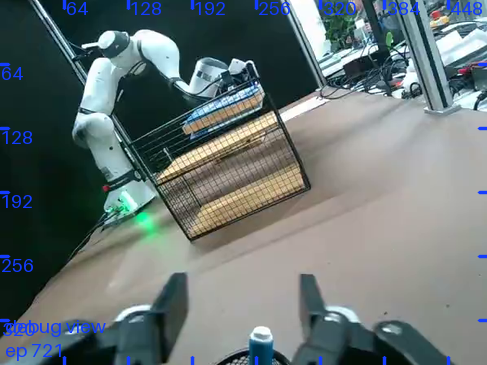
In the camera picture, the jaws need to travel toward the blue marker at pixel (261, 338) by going down.
